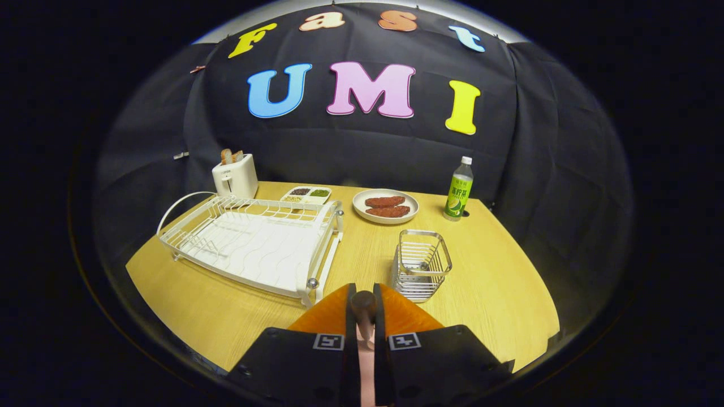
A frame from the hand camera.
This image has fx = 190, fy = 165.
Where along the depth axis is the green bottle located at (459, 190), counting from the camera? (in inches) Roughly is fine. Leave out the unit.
19
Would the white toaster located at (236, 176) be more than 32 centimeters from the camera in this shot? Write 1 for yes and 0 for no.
1
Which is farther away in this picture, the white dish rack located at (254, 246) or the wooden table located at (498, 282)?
white dish rack
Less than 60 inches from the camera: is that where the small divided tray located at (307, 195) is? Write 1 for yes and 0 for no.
1
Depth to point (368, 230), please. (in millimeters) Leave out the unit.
460
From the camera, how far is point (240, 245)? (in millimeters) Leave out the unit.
351
